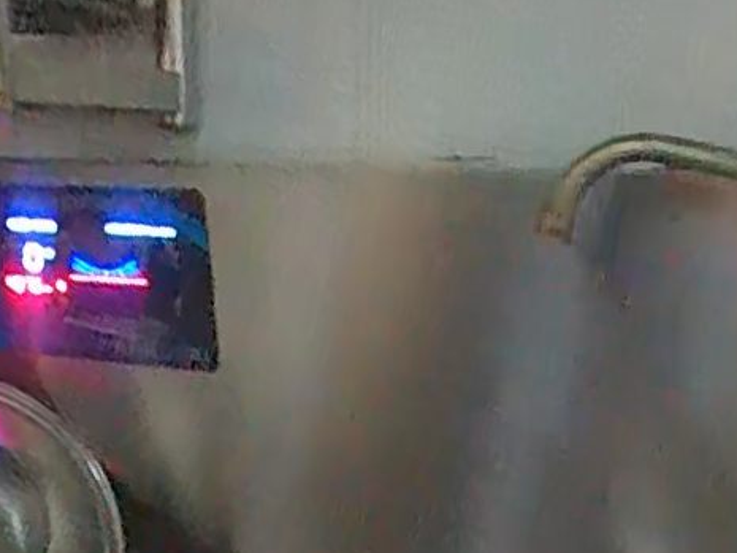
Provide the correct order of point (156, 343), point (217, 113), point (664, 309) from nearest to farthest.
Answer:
point (664, 309), point (156, 343), point (217, 113)

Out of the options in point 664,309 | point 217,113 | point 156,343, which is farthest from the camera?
point 217,113

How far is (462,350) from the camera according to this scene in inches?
26.87

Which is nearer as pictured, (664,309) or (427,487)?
(664,309)

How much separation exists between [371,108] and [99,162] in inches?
13.02

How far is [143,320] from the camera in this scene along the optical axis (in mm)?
795

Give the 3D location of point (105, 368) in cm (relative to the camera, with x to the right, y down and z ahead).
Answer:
(-23.4, 8.2, 82.4)

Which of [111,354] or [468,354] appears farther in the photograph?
[111,354]

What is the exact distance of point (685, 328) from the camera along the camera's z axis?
685 millimetres

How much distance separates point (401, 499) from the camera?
0.82m

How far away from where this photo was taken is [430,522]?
2.731 feet

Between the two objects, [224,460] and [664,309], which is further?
[224,460]

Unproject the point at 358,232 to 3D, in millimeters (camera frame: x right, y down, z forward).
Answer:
(-7, -34, 707)

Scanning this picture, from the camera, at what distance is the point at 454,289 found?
2.092ft

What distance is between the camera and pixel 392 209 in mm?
649

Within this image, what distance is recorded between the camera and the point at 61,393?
0.85 m

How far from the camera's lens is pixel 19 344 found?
2.794ft

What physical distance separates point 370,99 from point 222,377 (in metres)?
0.37

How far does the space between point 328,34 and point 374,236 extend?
16.4 cm

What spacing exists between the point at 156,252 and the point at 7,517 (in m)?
0.26

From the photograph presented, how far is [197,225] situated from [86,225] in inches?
4.34

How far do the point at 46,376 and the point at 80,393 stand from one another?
0.04 metres

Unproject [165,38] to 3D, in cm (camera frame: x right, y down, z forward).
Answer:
(-18.4, -21.5, 84.1)
